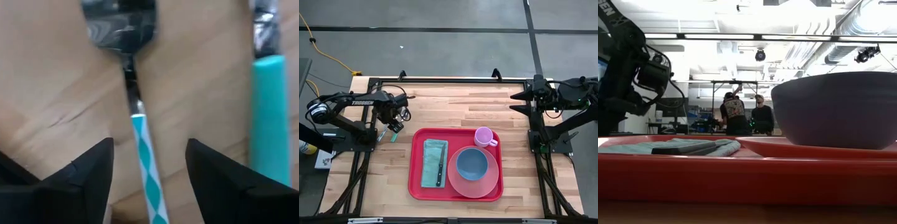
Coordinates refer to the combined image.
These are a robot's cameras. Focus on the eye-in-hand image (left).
- When you look at this photo, can you tell me which of the two, the point at (89, 212) or the teal-handled utensil located at (268, 118), is positioned farther away from the camera that took it?
1: the teal-handled utensil located at (268, 118)
2: the point at (89, 212)
- 1
- Please report the distance between the lens and the spoon located at (132, 74).
1: 1.0 inches
2: 3.3 inches
3: 1.8 inches
4: 6.2 inches
- 2
- How far away does the point at (26, 22) sit from the point where this was shot?
1: 2.9 inches
2: 6.3 inches
3: 1.3 inches
- 1
- What's the distance to the point at (146, 106) from the camera position?
1: 2.1 inches
2: 3.6 inches
3: 6.2 inches
4: 1.2 inches
- 2
- Estimate the camera's range to the point at (107, 22).
1: 1.4 inches
2: 13.1 inches
3: 6.1 inches
4: 2.9 inches
- 4
- I'd like the distance from the camera to the point at (292, 58).
1: 11.4 inches
2: 1.7 inches
3: 3.2 inches
4: 6.1 inches
- 3
- From this vantage point, how far off is the point at (165, 49)?
1: 1.9 inches
2: 3.1 inches
- 2
- What is the distance between the camera and the point at (281, 76)?
1: 5.1 inches
2: 3.2 inches
- 2
